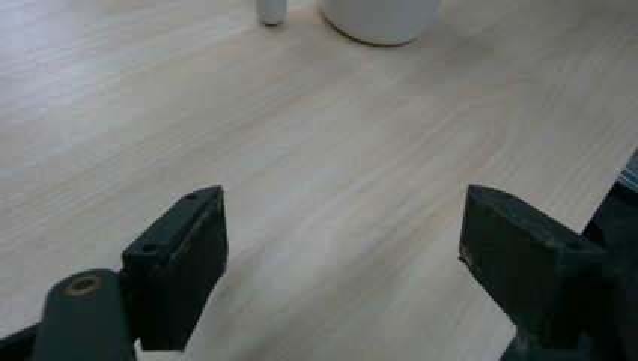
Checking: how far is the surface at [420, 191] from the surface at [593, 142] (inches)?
4.4 inches
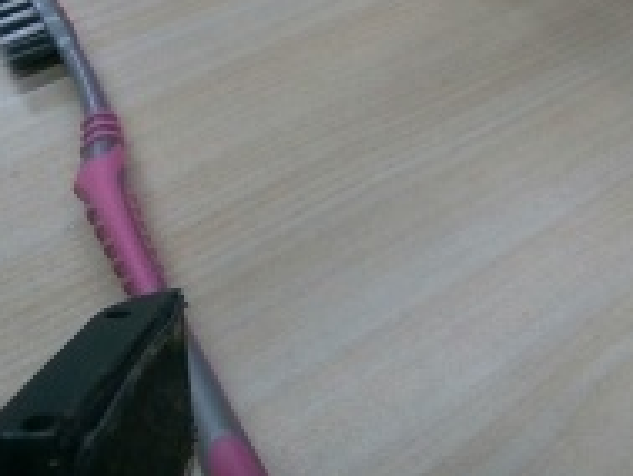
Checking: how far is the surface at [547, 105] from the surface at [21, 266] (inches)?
5.0 inches
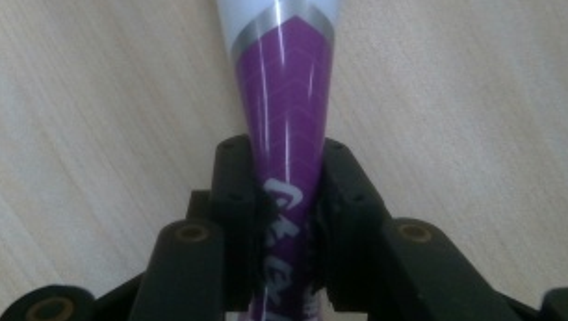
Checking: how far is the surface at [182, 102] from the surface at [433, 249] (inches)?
3.0 inches
